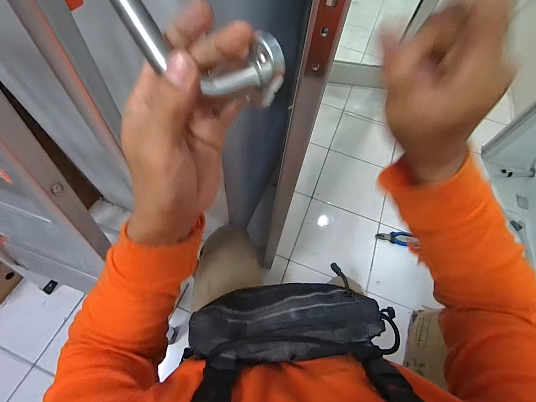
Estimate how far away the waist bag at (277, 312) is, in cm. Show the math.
Endpoints: (191, 315), (394, 311)
Real span ≈ 25.0 cm
Span in pixels = √((394 − 191)² + (315 − 311)²) = 203 px
Focal length ≈ 270 px
Depth = focal length × real span / span in pixels = 270 × 25.0 / 203 = 33.3 cm
